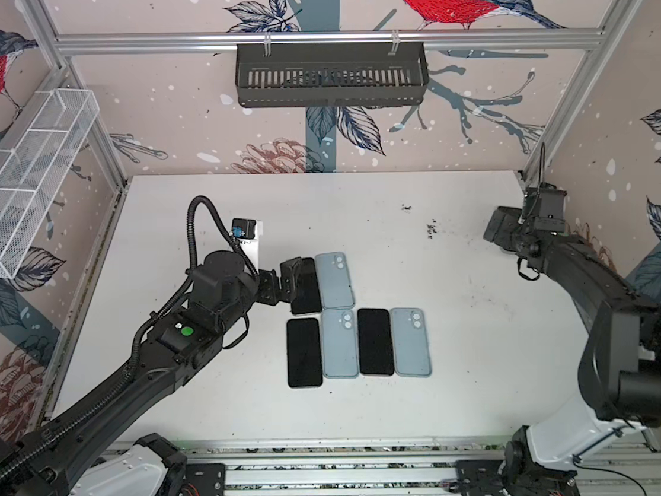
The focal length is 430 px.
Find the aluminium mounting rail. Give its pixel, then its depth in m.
(328, 480), 0.764 m
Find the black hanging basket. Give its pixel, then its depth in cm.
(291, 75), 110.2 cm
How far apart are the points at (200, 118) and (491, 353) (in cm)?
90.5
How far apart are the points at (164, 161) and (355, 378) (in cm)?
79.8
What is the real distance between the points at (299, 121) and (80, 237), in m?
0.677
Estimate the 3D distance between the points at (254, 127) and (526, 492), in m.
0.967
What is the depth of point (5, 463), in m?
0.405
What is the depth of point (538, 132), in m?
1.188
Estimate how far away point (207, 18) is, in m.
0.951
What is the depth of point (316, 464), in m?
0.783
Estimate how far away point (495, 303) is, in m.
0.986
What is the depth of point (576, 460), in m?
0.591
